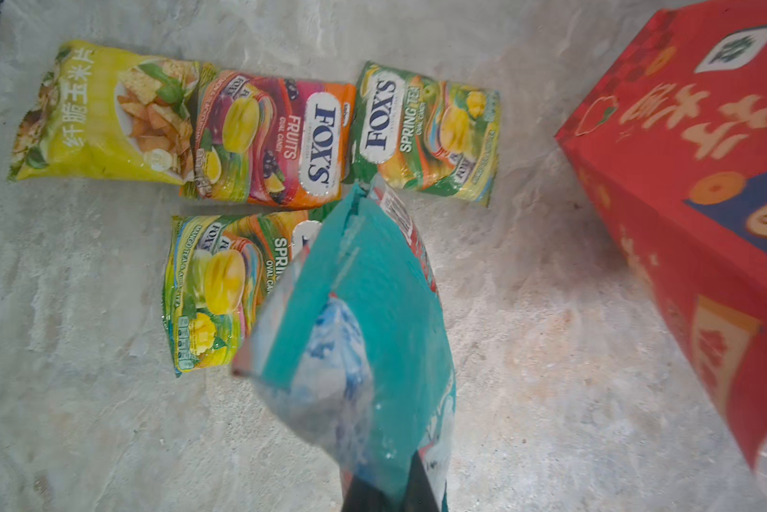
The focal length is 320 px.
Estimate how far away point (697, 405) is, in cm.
32.9
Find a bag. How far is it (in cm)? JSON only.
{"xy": [108, 125], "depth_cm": 26.3}
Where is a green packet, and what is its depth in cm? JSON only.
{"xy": [425, 128], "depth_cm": 30.1}
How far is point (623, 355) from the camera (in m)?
0.328
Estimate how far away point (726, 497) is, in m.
0.317
